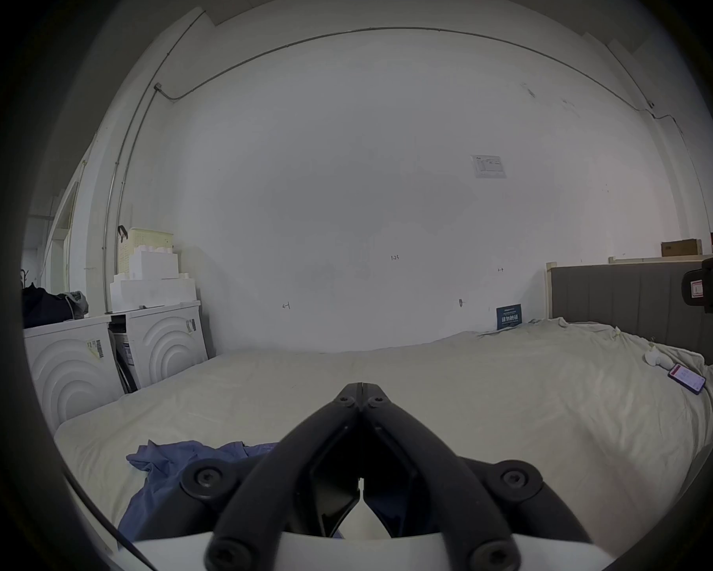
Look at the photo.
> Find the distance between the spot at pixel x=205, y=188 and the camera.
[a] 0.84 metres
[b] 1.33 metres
b
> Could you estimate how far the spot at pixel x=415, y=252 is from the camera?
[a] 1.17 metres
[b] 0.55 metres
a
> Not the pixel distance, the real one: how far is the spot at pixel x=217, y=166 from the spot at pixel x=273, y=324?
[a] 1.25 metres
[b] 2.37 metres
a
